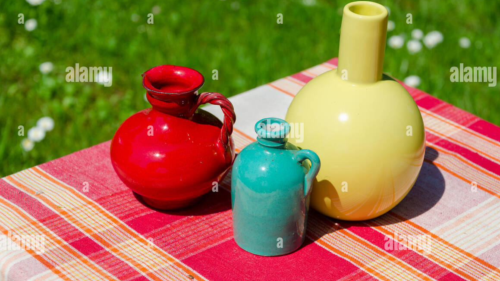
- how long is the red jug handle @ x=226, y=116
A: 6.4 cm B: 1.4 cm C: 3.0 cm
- A
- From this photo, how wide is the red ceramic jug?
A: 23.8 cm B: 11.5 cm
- B
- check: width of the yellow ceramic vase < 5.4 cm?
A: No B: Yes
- A
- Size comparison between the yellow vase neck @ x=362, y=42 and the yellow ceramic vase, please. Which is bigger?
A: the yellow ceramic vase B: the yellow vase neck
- A
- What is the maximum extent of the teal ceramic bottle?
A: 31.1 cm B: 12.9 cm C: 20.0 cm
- B
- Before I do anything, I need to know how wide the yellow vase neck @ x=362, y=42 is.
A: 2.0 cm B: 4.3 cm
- B
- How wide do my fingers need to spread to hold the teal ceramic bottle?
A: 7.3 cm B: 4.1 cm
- A
